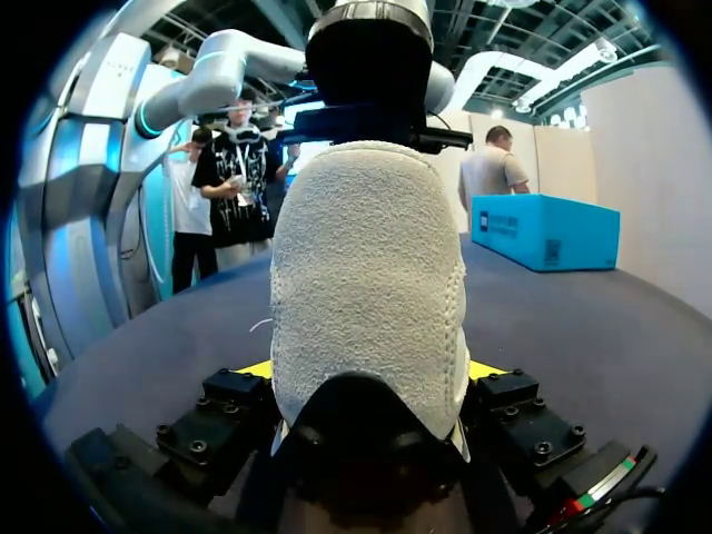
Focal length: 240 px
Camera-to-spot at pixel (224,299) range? 28.7 cm
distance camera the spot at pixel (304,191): 7.1 cm
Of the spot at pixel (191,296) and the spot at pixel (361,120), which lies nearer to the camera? the spot at pixel (361,120)
